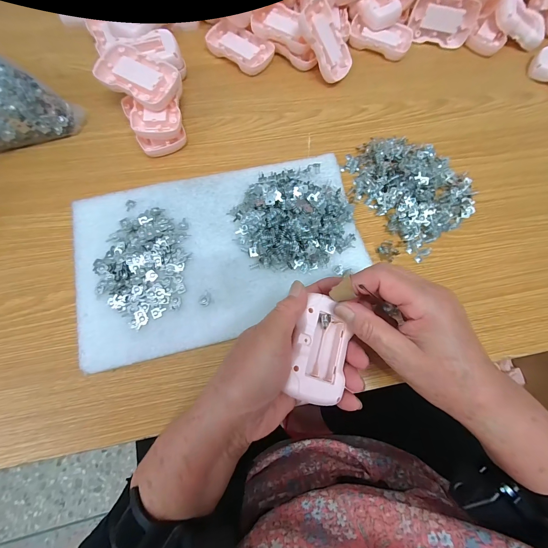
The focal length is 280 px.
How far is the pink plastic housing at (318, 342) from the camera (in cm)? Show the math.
Endpoints: (329, 296), (310, 404)
True size ≈ 9.0 cm
Size in the image = √((329 − 310)² + (404 − 296)²) = 110 px
Depth = focal length × true size / size in the image = 280 × 9.0 / 110 = 22.9 cm
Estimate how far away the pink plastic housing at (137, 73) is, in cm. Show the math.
Endpoints: (104, 53), (180, 95)
True size ≈ 9.9 cm
Size in the image = √((180 − 104)² + (95 − 53)²) = 87 px
Depth = focal length × true size / size in the image = 280 × 9.9 / 87 = 31.9 cm
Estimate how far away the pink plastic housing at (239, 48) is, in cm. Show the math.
Endpoints: (207, 32), (269, 63)
True size ≈ 9.5 cm
Size in the image = √((269 − 207)² + (63 − 32)²) = 69 px
Depth = focal length × true size / size in the image = 280 × 9.5 / 69 = 38.6 cm
